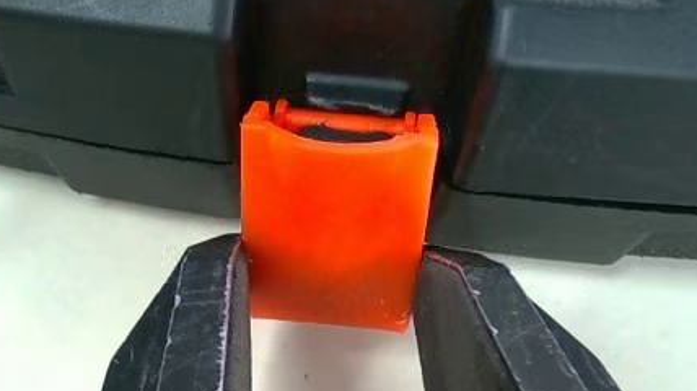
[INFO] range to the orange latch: 9.0 cm
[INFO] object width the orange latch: 2.6 cm
